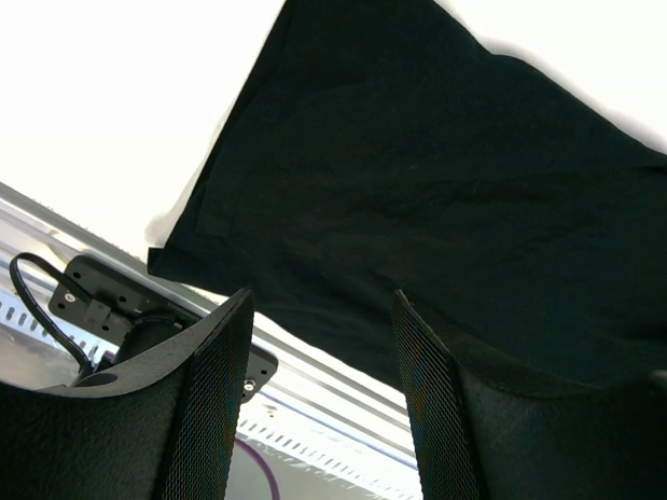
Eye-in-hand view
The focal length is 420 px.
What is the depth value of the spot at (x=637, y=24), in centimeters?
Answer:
25 cm
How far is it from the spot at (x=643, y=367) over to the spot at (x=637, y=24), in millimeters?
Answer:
295 mm
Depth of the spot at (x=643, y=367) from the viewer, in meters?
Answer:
0.38 m
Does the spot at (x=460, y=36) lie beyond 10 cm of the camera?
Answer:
yes
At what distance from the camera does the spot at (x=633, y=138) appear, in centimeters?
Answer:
27 cm
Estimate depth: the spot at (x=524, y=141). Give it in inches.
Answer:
11 in
